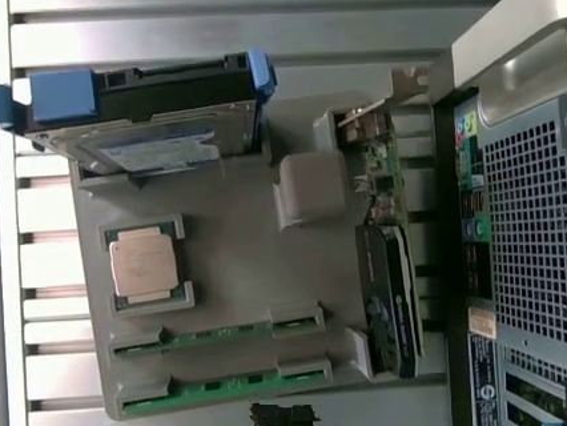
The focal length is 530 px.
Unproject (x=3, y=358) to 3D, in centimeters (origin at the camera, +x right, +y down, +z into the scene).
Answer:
(-20.2, 10.5, 36.3)

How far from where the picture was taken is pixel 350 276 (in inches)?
14.75

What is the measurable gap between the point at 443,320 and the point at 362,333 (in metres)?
0.072

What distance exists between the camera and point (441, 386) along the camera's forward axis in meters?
0.381

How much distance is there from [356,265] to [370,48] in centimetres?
16.0

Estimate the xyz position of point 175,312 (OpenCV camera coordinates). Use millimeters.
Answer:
(-76, 70, 363)

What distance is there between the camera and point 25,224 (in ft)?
1.201

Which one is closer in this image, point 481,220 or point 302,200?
point 302,200

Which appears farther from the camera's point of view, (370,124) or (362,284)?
(362,284)

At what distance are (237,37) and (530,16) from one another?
0.204 metres

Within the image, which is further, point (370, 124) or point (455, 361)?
point (455, 361)

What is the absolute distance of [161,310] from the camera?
35.2cm

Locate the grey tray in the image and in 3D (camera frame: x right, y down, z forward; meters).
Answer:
(234, 253), at (-0.035, 0.029, 0.370)

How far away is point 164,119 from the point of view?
23.1cm

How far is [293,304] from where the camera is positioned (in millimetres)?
370

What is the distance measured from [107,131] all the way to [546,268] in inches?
9.04

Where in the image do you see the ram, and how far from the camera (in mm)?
[226, 390], 345 mm

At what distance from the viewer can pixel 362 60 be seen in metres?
0.394

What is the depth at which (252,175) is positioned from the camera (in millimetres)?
376
